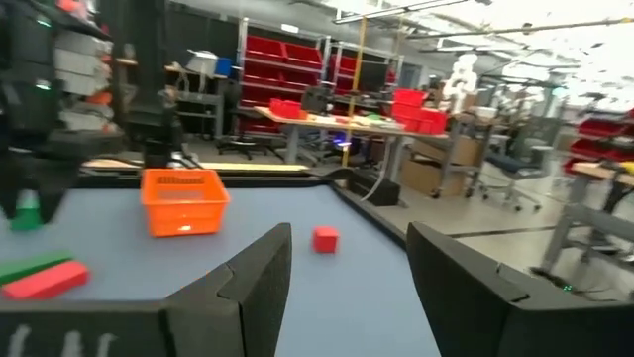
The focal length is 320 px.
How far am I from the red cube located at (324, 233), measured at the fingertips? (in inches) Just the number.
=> 14.4
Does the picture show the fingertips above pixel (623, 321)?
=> yes
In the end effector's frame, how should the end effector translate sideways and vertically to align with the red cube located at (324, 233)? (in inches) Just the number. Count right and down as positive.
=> -0.1, 7.2
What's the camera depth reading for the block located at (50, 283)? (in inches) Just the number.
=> 12.2
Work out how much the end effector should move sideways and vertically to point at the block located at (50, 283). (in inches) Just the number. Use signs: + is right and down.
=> -10.7, 5.8
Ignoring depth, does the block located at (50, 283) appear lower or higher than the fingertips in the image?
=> lower
